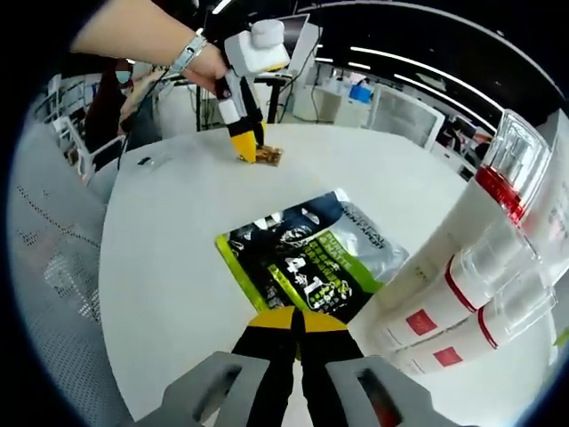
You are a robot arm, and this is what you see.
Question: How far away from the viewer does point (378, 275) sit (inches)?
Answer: 6.0in

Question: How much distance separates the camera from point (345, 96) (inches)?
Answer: 90.5in

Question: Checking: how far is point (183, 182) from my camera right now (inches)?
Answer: 7.7in

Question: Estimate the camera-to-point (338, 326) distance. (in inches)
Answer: 3.2in

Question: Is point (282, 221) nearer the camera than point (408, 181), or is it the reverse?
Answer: point (282, 221)

